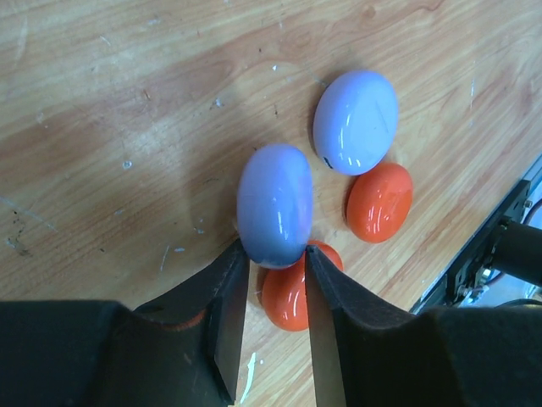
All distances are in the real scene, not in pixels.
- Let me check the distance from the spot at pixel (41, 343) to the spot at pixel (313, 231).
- 157 mm
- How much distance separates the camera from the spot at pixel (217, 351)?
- 72 mm
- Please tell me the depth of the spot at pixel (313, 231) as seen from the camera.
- 183 mm
